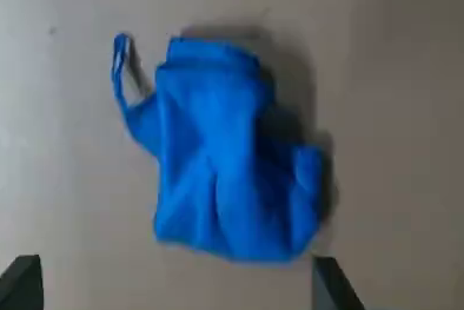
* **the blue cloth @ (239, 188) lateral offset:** right 1.1in
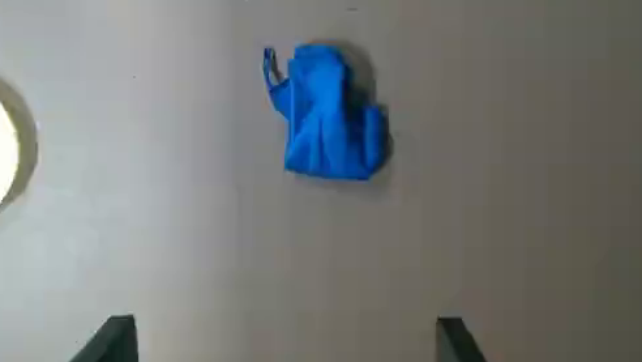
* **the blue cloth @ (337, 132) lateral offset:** right 1.1in
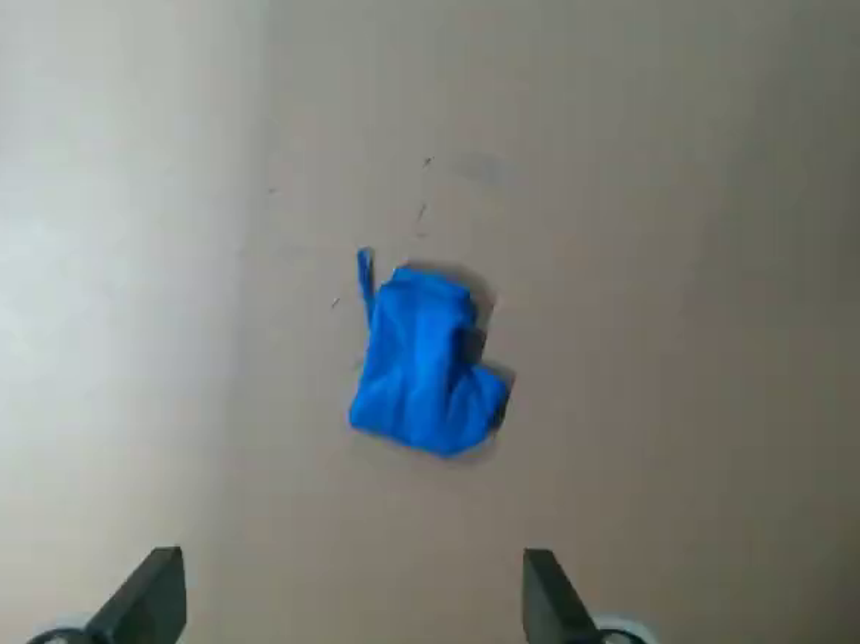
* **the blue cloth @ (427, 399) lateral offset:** right 1.5in
